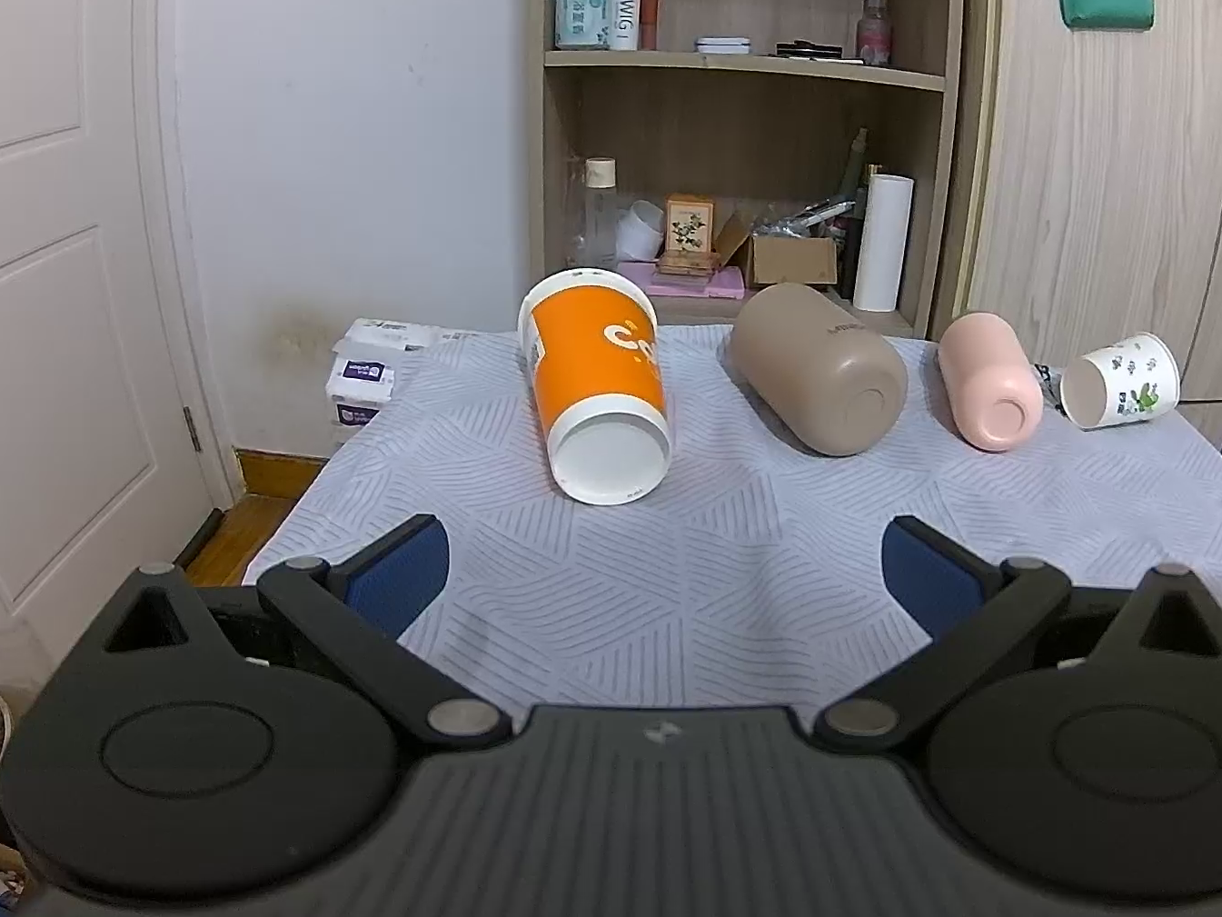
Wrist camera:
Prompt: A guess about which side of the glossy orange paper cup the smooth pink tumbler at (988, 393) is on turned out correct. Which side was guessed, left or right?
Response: right

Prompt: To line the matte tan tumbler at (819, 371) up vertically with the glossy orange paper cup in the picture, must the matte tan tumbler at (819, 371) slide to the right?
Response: no

